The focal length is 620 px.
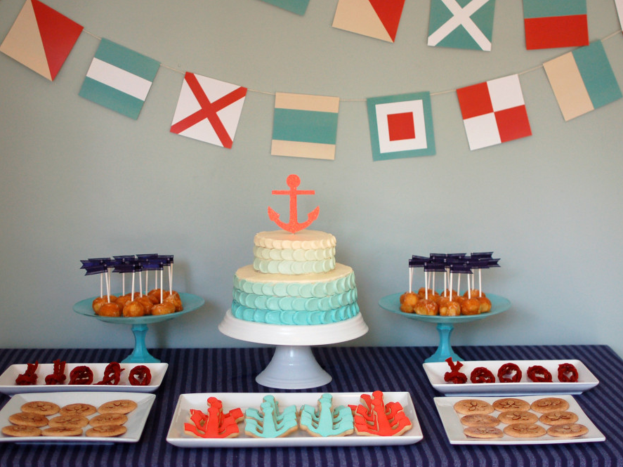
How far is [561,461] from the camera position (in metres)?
1.06

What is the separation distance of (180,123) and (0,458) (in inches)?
34.7

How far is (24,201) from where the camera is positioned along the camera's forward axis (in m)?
1.57

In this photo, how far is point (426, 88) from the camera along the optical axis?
5.35 ft

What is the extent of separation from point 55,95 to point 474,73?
1.08m

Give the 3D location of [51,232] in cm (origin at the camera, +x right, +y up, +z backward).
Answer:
(-68, 0, -159)

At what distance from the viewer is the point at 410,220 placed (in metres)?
1.65

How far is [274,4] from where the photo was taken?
1.57m

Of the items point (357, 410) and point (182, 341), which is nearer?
point (357, 410)

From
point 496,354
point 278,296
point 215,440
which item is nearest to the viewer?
point 215,440

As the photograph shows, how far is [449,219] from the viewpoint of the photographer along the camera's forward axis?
166 cm

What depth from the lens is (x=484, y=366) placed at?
4.68 ft

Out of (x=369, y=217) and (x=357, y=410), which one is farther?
(x=369, y=217)

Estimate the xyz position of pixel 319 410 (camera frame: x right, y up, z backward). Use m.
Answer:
(0.02, -0.35, -1.22)

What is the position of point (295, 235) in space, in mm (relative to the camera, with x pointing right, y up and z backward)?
(-36, -5, -1383)

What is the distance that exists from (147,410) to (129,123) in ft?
2.47

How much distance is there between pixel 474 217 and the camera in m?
1.66

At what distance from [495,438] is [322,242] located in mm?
510

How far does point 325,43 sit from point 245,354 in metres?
0.83

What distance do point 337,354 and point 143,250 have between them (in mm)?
576

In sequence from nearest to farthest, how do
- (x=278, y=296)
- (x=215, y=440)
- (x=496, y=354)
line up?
(x=215, y=440) < (x=278, y=296) < (x=496, y=354)

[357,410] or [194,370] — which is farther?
[194,370]

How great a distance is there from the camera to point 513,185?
65.2 inches
